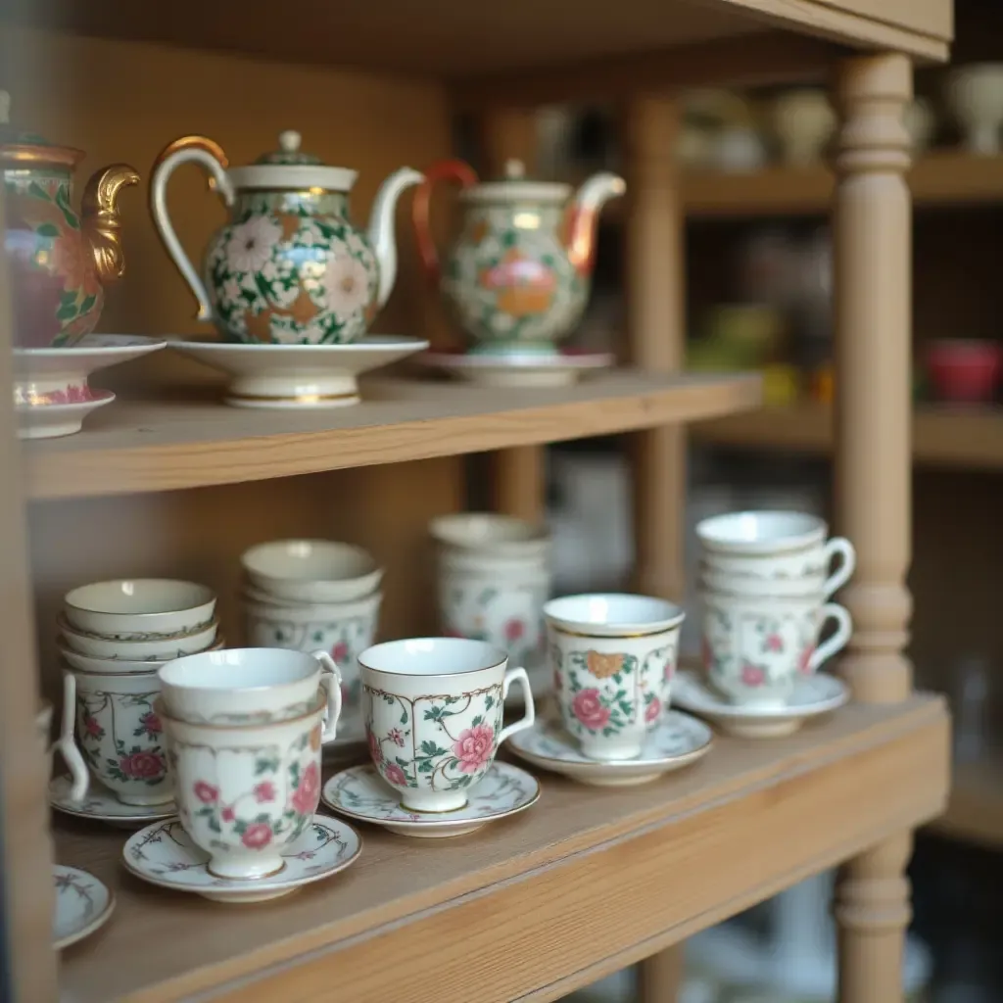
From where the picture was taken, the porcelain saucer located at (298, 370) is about one hundred twenty-four centimetres away.
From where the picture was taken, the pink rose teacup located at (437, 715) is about one hundred nineteen centimetres away.
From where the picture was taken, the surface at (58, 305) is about one hundred ten centimetres away.
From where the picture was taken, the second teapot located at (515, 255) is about one hundred forty centimetres away.
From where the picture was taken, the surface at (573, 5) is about one hundred thirty-five centimetres away.
